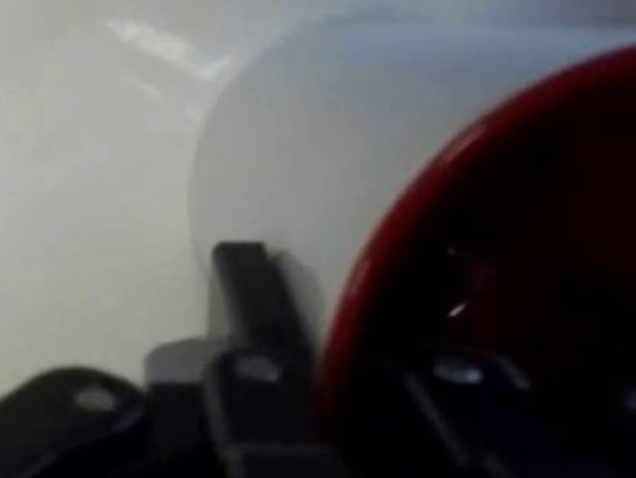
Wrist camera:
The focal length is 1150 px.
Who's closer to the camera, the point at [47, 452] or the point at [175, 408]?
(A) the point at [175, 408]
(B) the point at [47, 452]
B
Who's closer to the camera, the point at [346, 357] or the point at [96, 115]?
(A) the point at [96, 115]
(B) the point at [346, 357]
B
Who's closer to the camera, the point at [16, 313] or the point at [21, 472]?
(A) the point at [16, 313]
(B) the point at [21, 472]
B
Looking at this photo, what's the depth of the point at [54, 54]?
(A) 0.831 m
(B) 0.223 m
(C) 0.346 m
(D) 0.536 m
B
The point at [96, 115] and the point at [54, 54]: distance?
0.015 m
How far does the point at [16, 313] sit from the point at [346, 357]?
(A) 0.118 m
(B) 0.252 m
A
